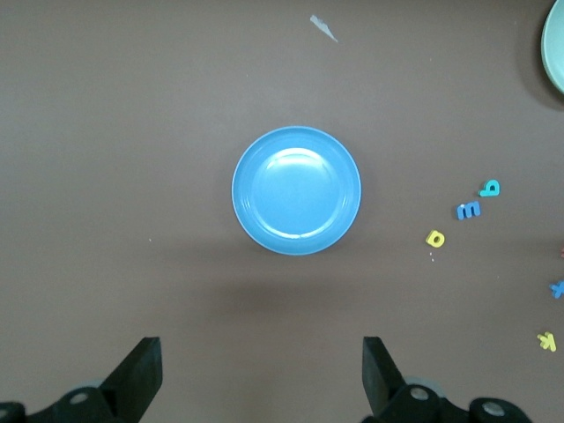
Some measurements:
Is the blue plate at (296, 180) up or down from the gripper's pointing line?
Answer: Up.
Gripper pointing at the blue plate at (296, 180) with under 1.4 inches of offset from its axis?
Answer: No.
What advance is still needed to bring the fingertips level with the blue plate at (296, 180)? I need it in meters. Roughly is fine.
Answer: 0.38 meters.
